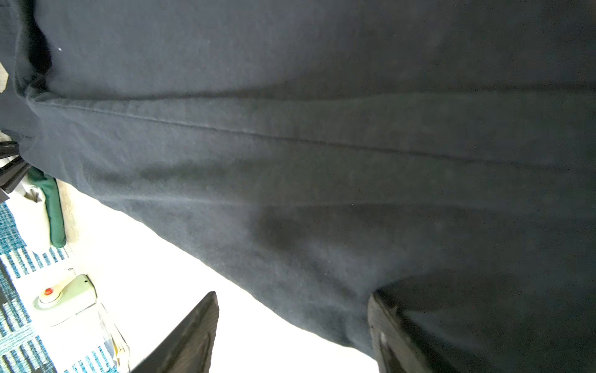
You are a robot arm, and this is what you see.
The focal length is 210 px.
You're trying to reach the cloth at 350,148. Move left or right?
Right
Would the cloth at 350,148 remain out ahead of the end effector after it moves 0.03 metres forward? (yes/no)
No
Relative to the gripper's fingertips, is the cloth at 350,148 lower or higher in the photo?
Higher
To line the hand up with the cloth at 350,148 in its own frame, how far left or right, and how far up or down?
Right 0.022 metres and up 0.064 metres
